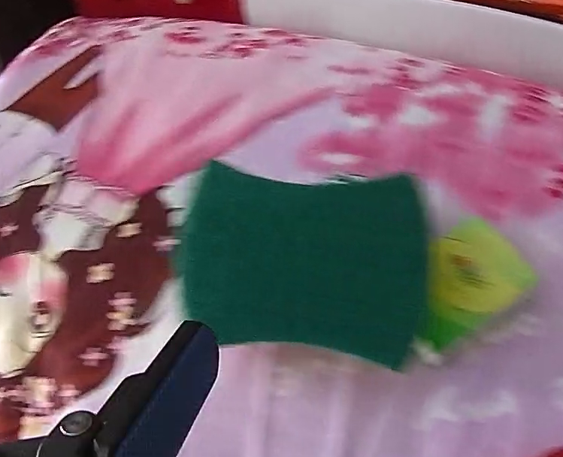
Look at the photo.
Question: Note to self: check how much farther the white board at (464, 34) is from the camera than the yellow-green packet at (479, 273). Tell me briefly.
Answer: About 13.3 cm.

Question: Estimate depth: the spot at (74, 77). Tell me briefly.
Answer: It's roughly 37.8 cm from the lens.

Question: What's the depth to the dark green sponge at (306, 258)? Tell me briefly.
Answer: Roughly 17.0 cm from the viewpoint.

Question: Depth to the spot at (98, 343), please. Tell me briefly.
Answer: Its depth is about 22.5 cm.

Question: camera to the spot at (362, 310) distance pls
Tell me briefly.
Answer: 16.5 cm or so.

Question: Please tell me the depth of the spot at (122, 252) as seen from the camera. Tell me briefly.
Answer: Roughly 25.8 cm from the viewpoint.

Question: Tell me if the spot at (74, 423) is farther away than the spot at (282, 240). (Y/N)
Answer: N.

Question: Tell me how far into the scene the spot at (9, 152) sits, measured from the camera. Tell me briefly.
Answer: It's 32.1 cm away.

